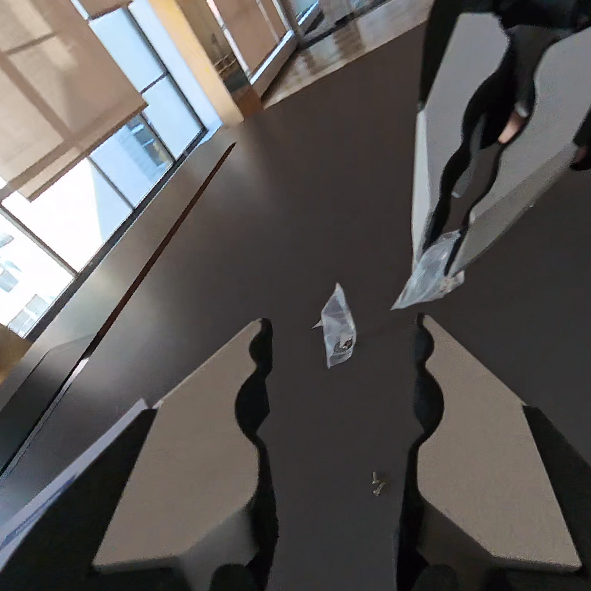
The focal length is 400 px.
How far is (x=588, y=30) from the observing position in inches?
6.02

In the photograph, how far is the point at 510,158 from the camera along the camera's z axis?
0.16m

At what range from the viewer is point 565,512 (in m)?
0.06

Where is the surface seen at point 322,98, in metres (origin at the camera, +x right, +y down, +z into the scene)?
(0.061, -0.350, 0.807)

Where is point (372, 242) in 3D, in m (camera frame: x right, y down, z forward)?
(0.069, -0.041, 0.348)

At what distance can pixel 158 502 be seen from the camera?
0.07 meters

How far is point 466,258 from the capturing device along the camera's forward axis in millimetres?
165

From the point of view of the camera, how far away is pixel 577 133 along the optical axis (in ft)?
0.48

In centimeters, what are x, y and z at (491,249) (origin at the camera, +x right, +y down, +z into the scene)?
(13.4, -2.9, 26.3)

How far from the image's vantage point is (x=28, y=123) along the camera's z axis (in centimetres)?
422.5

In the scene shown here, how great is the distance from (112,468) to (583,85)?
0.19m

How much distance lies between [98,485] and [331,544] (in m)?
0.14

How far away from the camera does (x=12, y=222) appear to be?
3890 mm

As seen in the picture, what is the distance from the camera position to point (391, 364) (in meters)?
0.23
